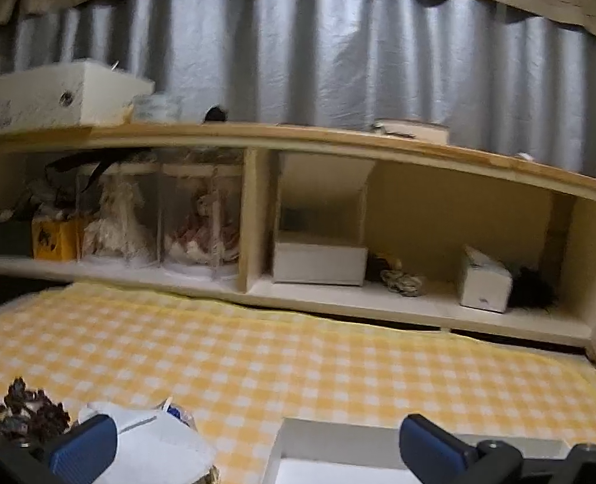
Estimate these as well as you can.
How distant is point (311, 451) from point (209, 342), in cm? 25.8 cm.
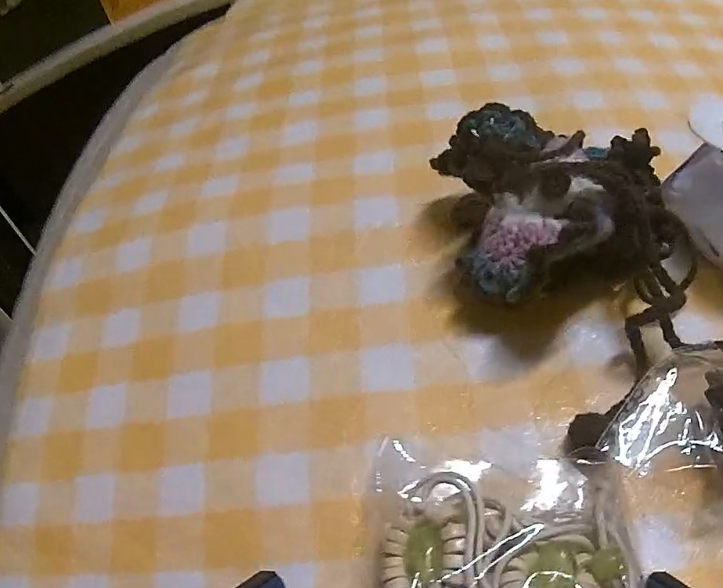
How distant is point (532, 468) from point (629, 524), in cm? 3.7 cm.
